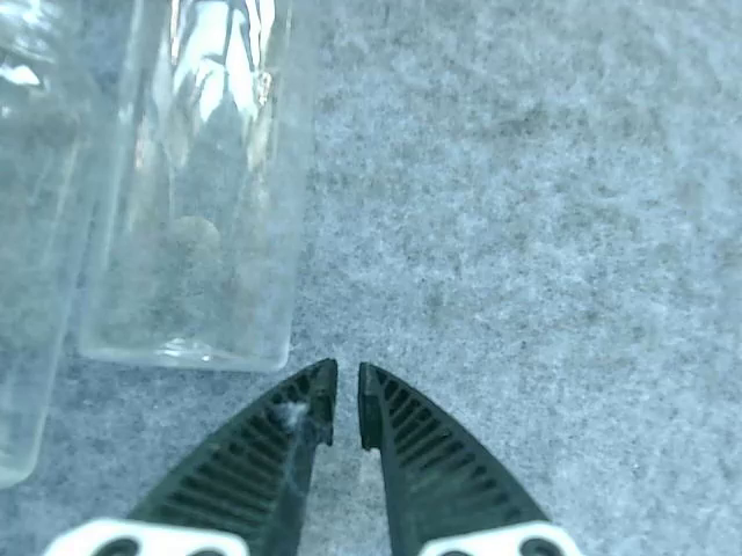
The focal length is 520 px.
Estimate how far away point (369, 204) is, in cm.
13.9
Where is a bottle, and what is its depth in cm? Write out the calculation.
Location: (191, 280)
Edge pixels: (114, 169), (303, 191)
Size in pixels = sqrt((303 - 114)^2 + (191 - 169)^2) = 190 px
Physical size ≈ 4.8 cm
Distance from the camera = focal length * physical size / size in pixels = 520 * 4.8 / 190 = 13.1 cm
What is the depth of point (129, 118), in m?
0.14
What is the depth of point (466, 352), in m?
0.14
